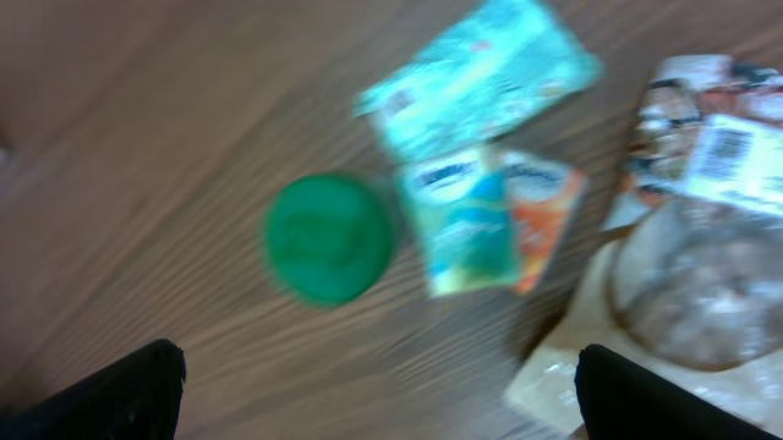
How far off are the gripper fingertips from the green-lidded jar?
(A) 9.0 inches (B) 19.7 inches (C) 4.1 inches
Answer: (C) 4.1 inches
